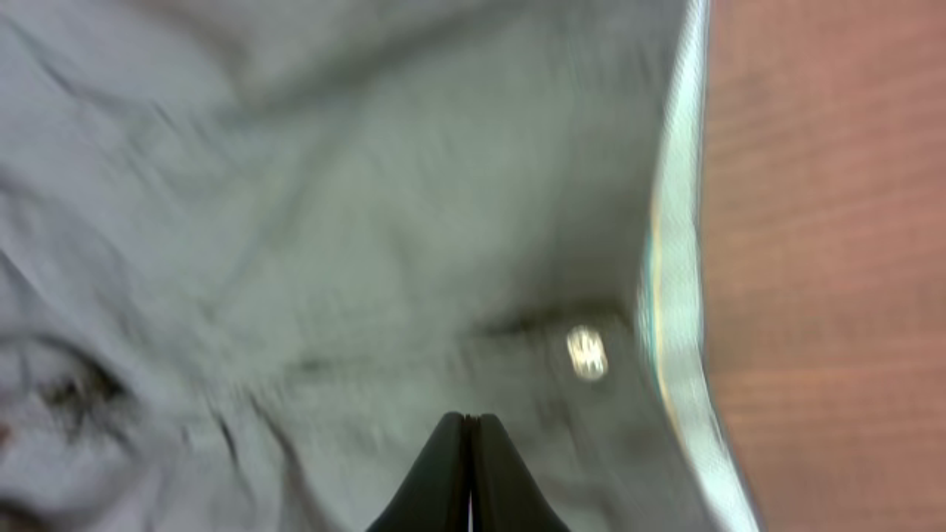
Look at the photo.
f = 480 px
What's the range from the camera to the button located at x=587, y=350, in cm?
22.3
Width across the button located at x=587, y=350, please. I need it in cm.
1.6
